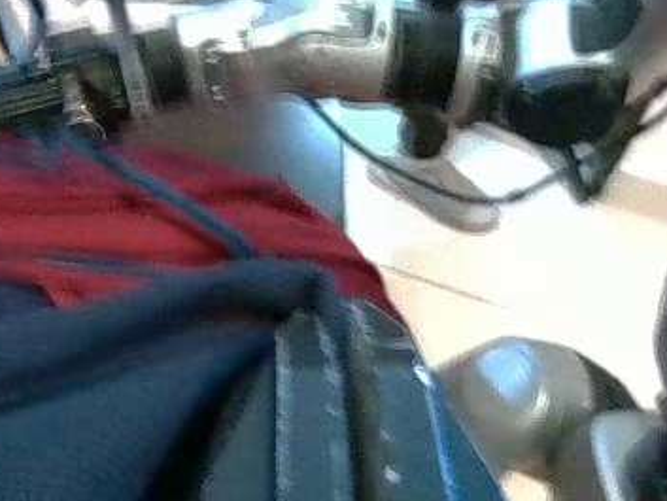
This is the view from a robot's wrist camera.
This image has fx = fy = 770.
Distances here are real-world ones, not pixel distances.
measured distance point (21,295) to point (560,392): 28 centimetres
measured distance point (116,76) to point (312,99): 11 centimetres
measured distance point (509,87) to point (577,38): 4 centimetres
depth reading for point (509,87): 41 centimetres
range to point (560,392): 42 centimetres
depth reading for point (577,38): 40 centimetres
